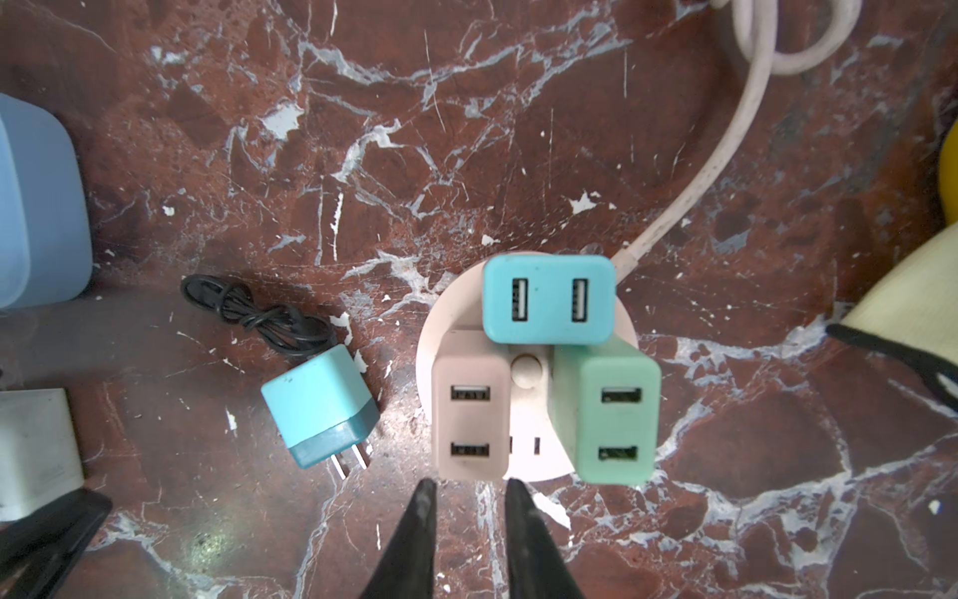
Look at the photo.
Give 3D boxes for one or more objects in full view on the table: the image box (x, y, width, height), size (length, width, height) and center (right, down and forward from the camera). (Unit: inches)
1. black coiled cable: [180, 275, 157, 82]; [3.0, 0.8, 1.0]; [-4.3, 0.3, 6.7] in

